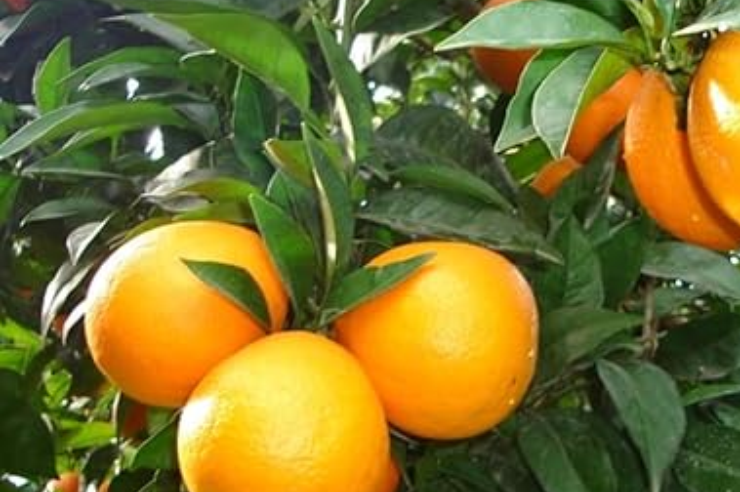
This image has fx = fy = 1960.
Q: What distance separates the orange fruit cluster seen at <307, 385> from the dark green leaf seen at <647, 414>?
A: 171 millimeters
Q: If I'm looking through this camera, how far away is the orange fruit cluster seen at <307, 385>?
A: 698 millimeters
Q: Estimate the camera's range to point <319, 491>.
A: 706 millimeters
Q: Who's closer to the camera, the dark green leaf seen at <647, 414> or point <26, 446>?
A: The dark green leaf seen at <647, 414>
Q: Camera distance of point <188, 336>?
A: 735 millimeters
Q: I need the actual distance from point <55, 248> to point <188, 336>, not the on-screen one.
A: 348 millimeters
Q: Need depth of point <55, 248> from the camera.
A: 1060 millimeters
